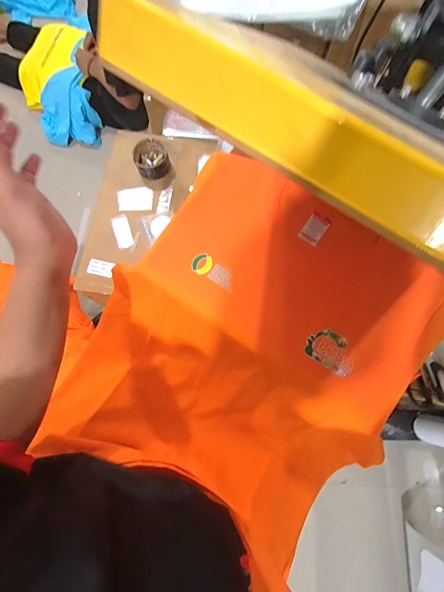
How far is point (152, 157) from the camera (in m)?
0.682
